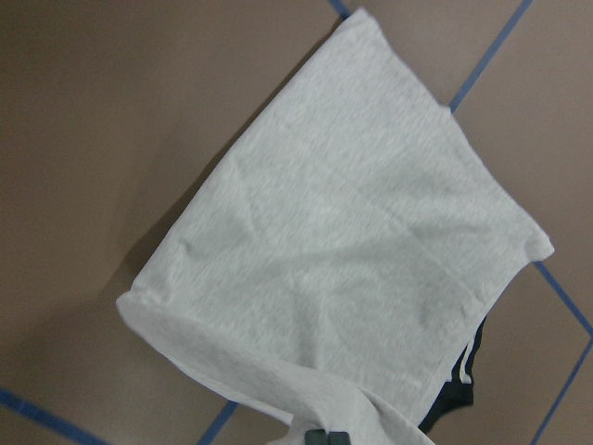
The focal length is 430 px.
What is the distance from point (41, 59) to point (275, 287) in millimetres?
243

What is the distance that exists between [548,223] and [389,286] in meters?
0.238

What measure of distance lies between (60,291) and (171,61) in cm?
19.1

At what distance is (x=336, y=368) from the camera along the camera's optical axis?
16.02 inches

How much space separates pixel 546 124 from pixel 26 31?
51.8cm

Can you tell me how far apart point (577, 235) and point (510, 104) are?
0.195 meters

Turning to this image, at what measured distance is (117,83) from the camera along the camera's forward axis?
31.7 cm

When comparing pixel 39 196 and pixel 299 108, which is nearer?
pixel 39 196

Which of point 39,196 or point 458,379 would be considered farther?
point 458,379

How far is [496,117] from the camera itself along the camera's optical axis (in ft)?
1.535

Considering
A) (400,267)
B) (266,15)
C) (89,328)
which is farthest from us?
(400,267)

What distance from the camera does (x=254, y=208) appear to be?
359 millimetres

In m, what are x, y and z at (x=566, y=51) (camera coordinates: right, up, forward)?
(0.314, 0.202, 0.499)

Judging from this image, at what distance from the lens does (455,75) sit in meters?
0.440

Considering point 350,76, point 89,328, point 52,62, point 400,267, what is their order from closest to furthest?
1. point 52,62
2. point 89,328
3. point 350,76
4. point 400,267

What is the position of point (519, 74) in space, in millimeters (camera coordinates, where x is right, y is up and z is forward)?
(245, 166, 474)

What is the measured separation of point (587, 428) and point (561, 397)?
0.298 feet

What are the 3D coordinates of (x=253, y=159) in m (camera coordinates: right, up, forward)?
(-0.036, 0.054, 0.359)

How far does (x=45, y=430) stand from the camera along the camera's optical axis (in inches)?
12.70

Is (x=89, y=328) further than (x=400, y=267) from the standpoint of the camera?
No

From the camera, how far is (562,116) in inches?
20.07

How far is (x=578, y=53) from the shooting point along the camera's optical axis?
507 mm

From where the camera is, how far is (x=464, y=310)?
467 millimetres
